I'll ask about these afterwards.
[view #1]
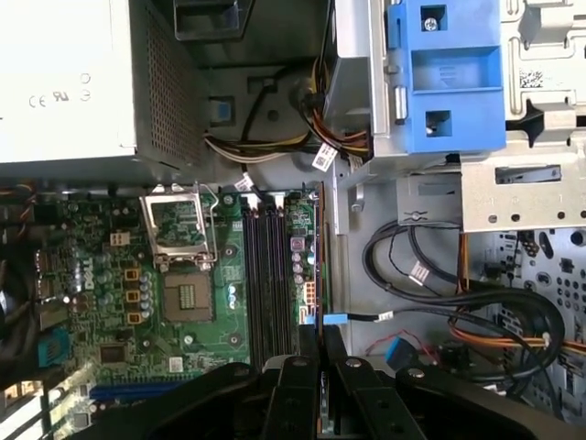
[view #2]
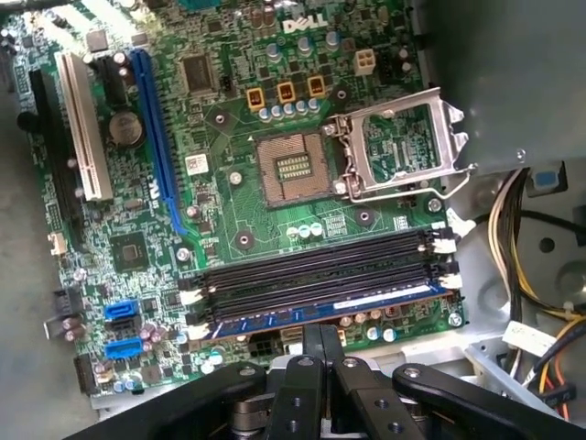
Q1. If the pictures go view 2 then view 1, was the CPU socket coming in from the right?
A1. Yes

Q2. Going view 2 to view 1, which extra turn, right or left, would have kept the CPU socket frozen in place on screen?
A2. Left

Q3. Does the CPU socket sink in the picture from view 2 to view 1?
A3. Yes

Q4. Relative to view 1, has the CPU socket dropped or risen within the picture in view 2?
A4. Risen

